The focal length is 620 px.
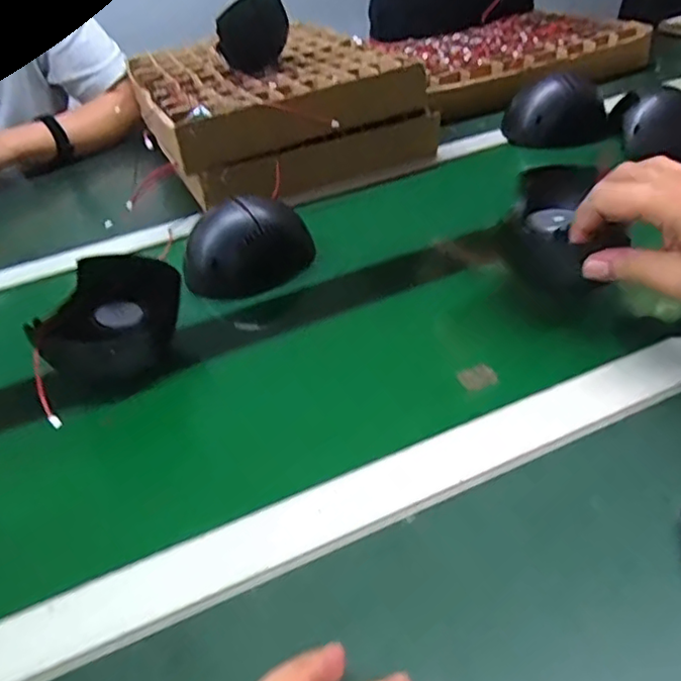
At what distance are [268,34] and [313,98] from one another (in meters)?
0.18

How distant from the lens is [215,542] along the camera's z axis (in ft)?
1.15

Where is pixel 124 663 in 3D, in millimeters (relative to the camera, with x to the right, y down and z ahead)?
(-105, 157, 303)

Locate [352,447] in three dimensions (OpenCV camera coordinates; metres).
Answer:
(0.011, 0.100, 0.581)

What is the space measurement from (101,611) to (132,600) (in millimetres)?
17

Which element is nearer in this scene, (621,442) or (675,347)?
(621,442)

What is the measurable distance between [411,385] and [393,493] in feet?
0.73

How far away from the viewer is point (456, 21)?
1100mm

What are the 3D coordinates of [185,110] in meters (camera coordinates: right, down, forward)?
(-0.172, -0.255, 0.690)

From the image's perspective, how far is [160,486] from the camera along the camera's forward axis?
0.53 meters

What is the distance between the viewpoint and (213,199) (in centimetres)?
70.0

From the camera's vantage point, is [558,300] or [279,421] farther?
[279,421]

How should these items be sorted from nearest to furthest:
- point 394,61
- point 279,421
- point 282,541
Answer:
point 282,541 < point 279,421 < point 394,61

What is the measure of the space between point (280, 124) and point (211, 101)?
9.6cm

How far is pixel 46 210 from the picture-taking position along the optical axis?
35.64 inches

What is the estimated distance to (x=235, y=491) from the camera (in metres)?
0.56

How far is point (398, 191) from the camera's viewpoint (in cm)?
78.4

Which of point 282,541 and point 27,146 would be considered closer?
point 282,541

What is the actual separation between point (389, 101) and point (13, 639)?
24.83 inches

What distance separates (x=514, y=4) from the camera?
1.14 meters

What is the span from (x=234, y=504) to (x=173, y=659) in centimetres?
24.6

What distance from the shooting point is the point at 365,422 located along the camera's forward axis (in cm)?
58.3

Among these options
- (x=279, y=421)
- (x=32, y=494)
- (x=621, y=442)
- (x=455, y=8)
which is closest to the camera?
(x=621, y=442)
